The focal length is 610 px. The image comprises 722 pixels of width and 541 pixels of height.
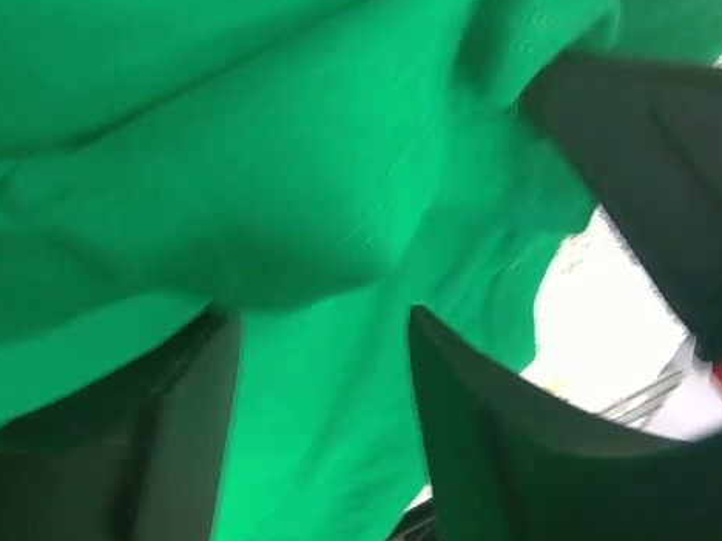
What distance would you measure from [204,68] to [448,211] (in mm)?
95

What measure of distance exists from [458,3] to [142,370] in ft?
0.334

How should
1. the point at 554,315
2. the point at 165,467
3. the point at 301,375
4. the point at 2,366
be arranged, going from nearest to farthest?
the point at 165,467 → the point at 2,366 → the point at 301,375 → the point at 554,315

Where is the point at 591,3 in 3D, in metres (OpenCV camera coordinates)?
(0.056, -0.065, 0.147)

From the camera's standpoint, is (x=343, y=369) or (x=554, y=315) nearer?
(x=343, y=369)

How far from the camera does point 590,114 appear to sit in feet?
0.504

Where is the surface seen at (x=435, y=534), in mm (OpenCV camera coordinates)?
(51, 180, 425)

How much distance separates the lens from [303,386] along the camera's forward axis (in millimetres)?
217

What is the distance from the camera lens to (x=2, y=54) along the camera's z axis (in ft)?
0.316

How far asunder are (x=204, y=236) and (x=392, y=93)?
0.175 ft

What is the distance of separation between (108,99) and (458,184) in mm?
100

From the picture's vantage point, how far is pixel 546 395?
9.3 centimetres

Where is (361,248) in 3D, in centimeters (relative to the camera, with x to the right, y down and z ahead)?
(0.0, -0.5, 15.0)

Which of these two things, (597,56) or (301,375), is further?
(301,375)

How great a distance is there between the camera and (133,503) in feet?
0.234

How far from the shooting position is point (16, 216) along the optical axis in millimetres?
116

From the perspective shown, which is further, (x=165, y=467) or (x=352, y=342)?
(x=352, y=342)

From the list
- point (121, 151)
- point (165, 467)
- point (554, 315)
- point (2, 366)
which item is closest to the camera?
point (165, 467)

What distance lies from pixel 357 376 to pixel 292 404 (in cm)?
2.9

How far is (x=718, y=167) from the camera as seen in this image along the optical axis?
14.1cm

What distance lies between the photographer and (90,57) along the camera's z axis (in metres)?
0.105

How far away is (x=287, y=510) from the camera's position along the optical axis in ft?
0.883

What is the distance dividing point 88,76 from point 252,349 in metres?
0.101
